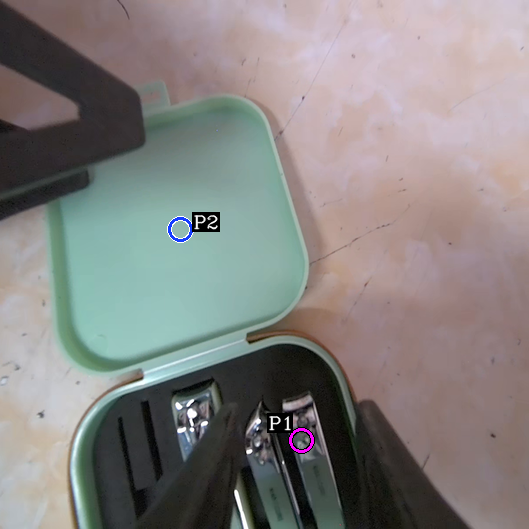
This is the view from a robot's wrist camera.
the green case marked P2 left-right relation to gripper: left
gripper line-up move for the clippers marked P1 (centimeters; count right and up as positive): 0.3, -2.7
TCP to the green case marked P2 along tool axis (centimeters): 7.0
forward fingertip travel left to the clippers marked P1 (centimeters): 1.5
